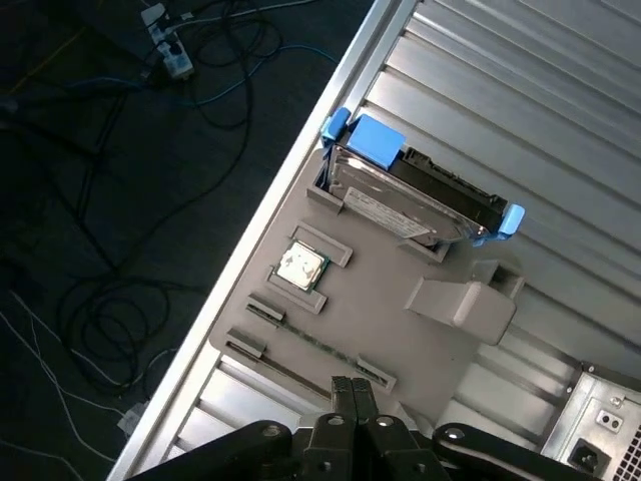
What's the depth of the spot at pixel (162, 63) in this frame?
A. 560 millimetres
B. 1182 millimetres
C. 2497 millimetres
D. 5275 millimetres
B.
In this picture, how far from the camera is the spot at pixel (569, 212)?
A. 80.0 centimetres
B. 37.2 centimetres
B.
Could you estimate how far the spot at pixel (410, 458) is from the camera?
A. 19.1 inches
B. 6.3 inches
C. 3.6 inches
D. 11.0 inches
C.
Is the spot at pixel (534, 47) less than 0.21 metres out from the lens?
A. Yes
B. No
B.
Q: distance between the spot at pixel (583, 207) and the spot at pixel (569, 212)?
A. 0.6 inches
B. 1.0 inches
A.
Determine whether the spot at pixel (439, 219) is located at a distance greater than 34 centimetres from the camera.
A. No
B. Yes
A.
